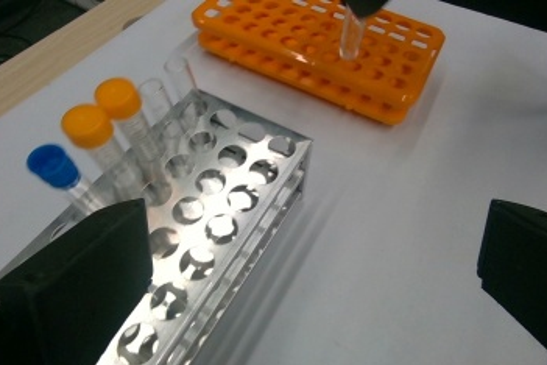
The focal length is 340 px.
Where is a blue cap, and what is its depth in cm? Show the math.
Location: (50, 164)
Endpoints: (42, 179), (66, 154)
Size in the image = sqrt((66 - 42)^2 + (179 - 154)^2) = 35 px
Physical size: about 1.5 cm
Distance = focal length * physical size / size in the image = 340 * 1.5 / 35 = 14.6 cm
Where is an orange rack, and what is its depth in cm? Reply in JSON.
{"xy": [273, 35], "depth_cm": 34.0}
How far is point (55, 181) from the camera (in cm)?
15.4
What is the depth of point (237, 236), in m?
0.192
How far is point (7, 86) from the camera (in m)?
0.375
